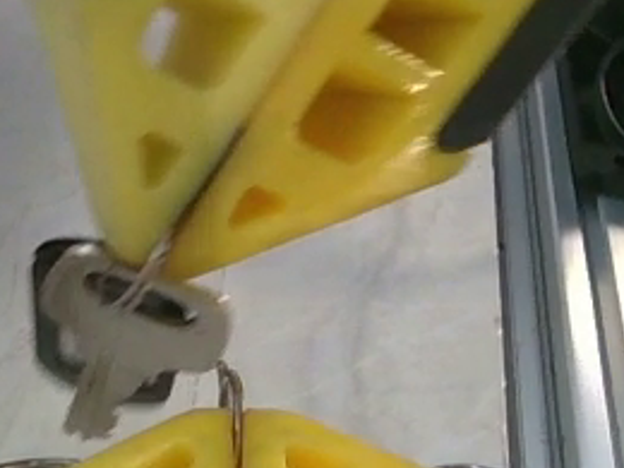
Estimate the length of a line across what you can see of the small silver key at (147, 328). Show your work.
Physical size: about 1.9 cm
Edges: (75, 344), (227, 312)
Size in the image = sqrt((227 - 75)^2 + (344 - 312)^2) = 155 px
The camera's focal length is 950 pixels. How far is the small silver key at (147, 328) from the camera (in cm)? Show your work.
Depth = focal length * physical size / size in the image = 950 * 1.9 / 155 = 11.6 cm
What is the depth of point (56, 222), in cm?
31.1
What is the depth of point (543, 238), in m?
0.334
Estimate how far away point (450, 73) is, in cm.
10.0
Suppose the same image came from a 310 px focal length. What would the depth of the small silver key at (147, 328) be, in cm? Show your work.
Depth = focal length * physical size / size in the image = 310 * 1.9 / 155 = 3.8 cm
